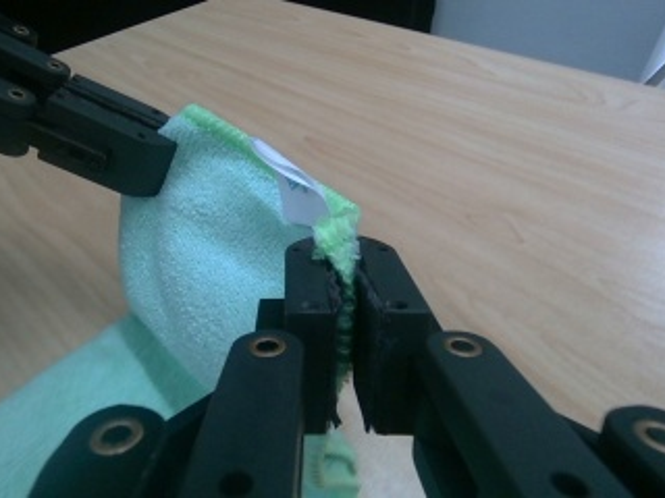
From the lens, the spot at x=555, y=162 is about 285 mm away.
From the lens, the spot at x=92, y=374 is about 184 mm away.
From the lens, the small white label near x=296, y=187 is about 107 mm away.
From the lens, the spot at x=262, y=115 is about 338 mm away.
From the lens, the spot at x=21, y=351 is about 193 mm away.
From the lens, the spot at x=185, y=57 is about 426 mm away.
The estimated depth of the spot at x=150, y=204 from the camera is 145 mm.
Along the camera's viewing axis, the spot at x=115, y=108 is 146 mm out.
